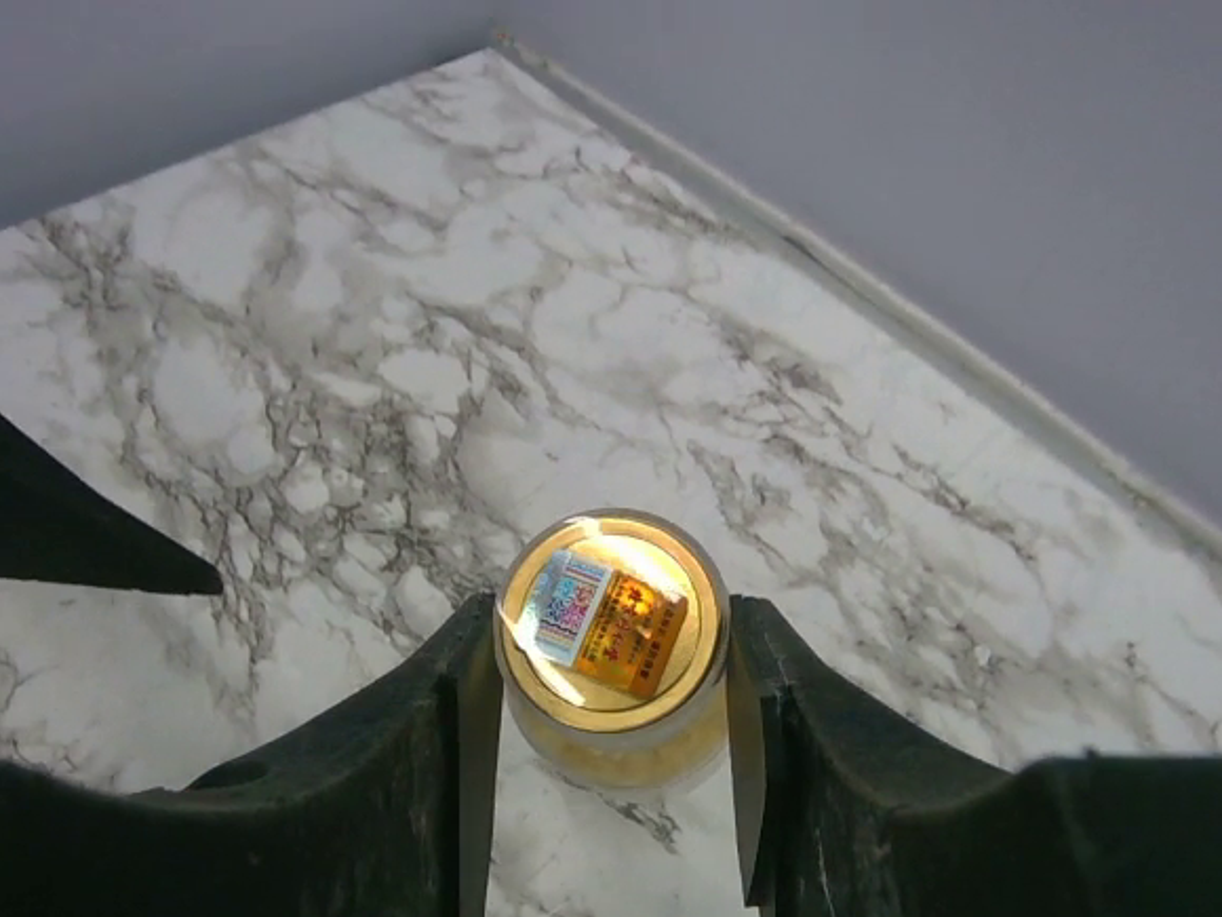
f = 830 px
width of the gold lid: 3.8cm
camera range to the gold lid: 13.7cm
